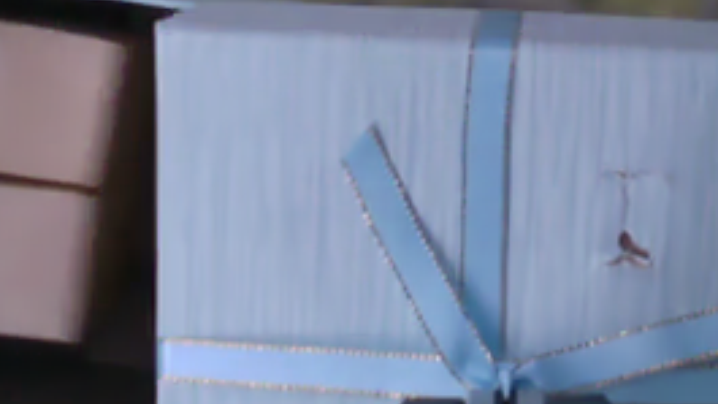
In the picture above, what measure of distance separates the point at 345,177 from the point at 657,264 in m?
0.047

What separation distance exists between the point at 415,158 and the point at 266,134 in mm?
22

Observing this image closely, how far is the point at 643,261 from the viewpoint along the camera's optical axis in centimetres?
17.4

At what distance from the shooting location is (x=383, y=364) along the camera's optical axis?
183mm

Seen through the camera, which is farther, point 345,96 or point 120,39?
point 120,39

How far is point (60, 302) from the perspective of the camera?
40.0 centimetres

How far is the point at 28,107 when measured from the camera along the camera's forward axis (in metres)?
0.386

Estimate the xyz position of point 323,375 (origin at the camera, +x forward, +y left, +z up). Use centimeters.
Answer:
(18.5, 0.5, -2.5)

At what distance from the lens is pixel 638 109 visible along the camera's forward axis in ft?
0.558

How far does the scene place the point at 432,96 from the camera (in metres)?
0.174

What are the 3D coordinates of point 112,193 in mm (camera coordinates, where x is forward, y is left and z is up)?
(409, 78, 3)

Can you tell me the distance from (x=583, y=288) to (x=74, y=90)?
243mm

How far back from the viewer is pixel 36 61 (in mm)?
382

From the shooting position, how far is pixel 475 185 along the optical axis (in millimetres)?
176

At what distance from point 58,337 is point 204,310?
0.750ft

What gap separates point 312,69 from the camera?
176 millimetres

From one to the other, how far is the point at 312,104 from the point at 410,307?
0.107ft

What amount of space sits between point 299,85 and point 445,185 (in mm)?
25

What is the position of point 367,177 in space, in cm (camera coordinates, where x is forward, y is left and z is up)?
(17.8, -0.1, 0.3)
